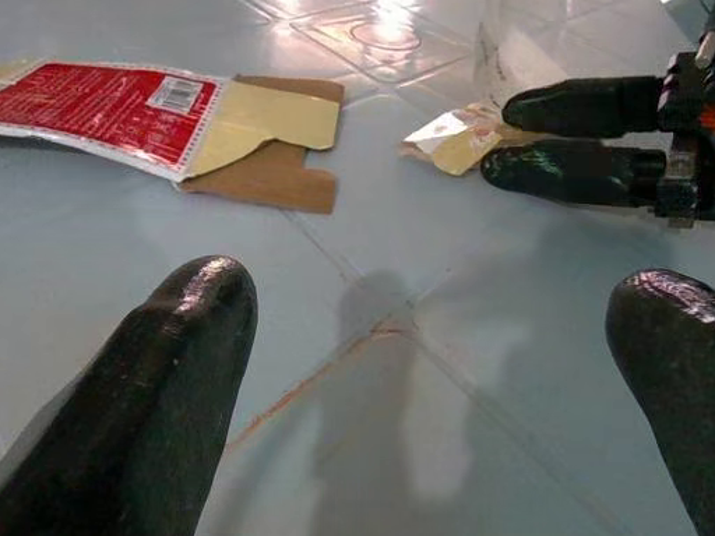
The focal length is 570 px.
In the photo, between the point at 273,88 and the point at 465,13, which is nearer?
the point at 273,88

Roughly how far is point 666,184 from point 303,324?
0.426 feet

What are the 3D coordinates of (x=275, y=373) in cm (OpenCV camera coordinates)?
(-2.2, 2.9, 16.2)

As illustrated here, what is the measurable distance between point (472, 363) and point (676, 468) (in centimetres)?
9.0

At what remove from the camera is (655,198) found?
201 millimetres

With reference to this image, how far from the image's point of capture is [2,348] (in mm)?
160

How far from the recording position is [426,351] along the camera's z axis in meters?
0.173

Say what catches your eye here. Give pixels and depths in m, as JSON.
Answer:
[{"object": "carton", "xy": [152, 117], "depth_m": 0.244}]

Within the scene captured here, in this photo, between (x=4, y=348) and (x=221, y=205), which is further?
(x=221, y=205)

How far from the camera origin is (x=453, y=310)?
0.187 meters

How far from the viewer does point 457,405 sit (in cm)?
15.9

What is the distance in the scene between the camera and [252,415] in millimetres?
151

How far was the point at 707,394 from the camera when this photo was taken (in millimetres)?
75

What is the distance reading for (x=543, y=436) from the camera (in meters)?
0.153

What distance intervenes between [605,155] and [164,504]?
196 millimetres

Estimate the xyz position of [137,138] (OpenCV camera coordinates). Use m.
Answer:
(-0.087, -0.051, 0.229)

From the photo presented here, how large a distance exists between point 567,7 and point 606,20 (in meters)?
0.039

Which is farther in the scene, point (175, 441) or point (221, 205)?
point (221, 205)
